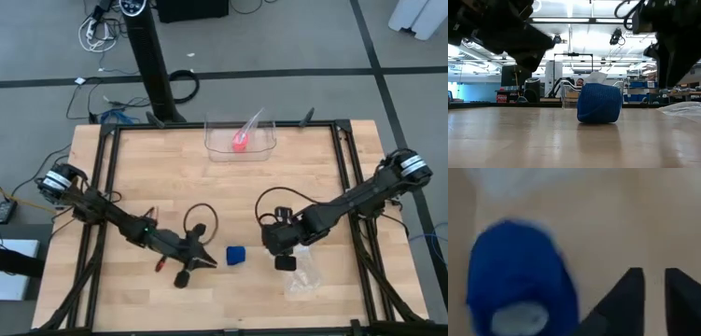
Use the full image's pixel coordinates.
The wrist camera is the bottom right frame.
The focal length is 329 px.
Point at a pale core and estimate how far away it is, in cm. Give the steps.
Location: (518, 320)
Edge pixels: (490, 321), (547, 321)
Size in pixels = 547 - 490 = 57 px
Actual size ≈ 2.8 cm
Distance = focal length * actual size / size in pixels = 329 * 2.8 / 57 = 16.2 cm
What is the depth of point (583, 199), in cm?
29.6
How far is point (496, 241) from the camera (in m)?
0.181
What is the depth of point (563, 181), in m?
0.312
